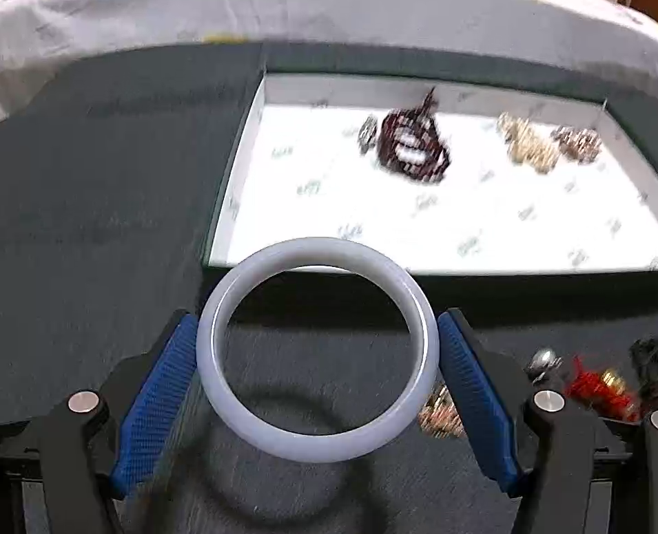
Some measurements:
**Who's closer to the camera, the point at (192, 529) or the point at (447, 429)?
A. the point at (192, 529)
B. the point at (447, 429)**
A. the point at (192, 529)

**Who's closer to the camera, the point at (367, 310) or the point at (31, 116)?
A. the point at (367, 310)
B. the point at (31, 116)**
A. the point at (367, 310)

**Who's closer to the camera, the point at (283, 126) or the point at (85, 211)?
A. the point at (283, 126)
B. the point at (85, 211)**
B. the point at (85, 211)

**depth from camera for the point at (594, 265)
A. 7 centimeters
B. 13 centimeters
C. 24 centimeters
D. 4 centimeters**
C. 24 centimeters

